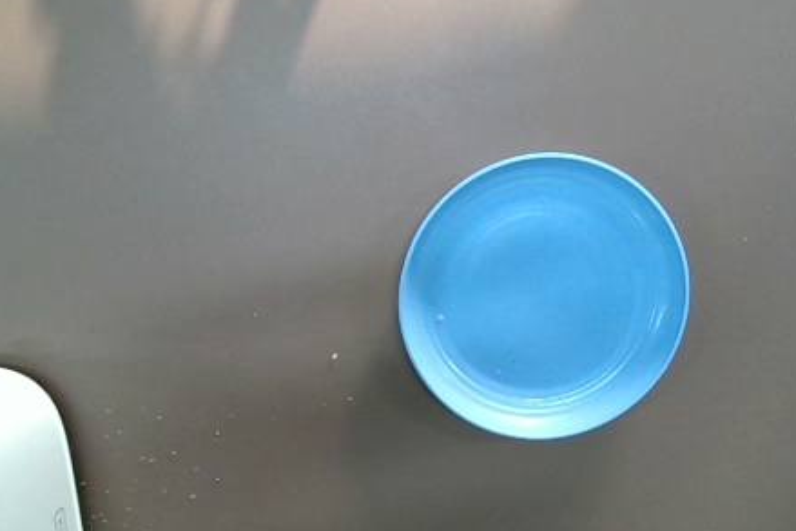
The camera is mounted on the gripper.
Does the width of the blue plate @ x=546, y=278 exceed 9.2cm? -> yes
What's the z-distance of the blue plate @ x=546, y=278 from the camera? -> approximately 49.3cm
